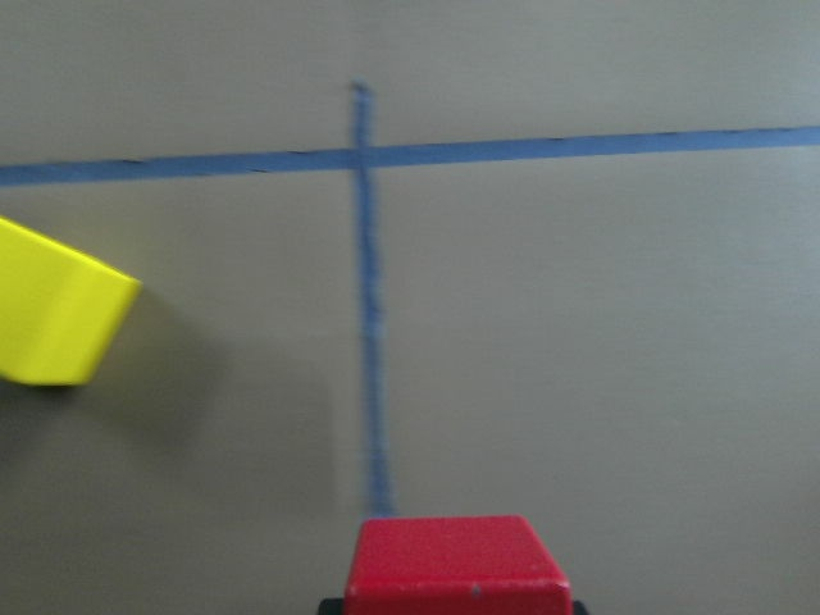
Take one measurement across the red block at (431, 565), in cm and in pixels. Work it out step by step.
True size: about 4.6 cm
Endpoints: (352, 565), (556, 565)
Size in pixels = 556 - 352 = 204 px
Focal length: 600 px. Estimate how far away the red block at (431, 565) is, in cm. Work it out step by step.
Distance from the camera = focal length * true size / size in pixels = 600 * 4.6 / 204 = 13.5 cm
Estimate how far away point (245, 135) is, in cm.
27.1
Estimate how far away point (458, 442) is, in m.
0.270
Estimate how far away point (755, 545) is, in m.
0.282
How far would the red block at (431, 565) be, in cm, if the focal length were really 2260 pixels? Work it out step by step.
Distance from the camera = focal length * true size / size in pixels = 2260 * 4.6 / 204 = 51.0 cm
